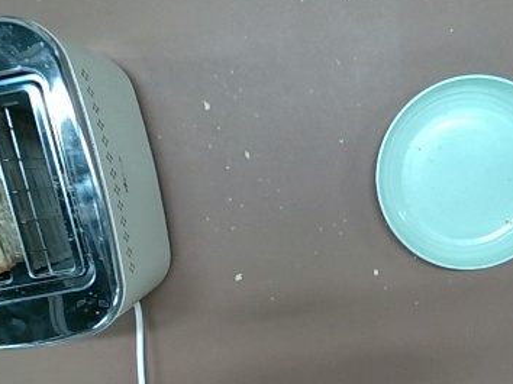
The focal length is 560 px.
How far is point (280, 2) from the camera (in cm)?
56.5
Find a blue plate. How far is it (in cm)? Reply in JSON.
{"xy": [471, 163], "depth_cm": 59.1}
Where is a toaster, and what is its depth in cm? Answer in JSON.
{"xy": [49, 115], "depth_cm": 41.3}
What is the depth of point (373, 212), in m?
0.608
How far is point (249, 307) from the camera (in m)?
0.630
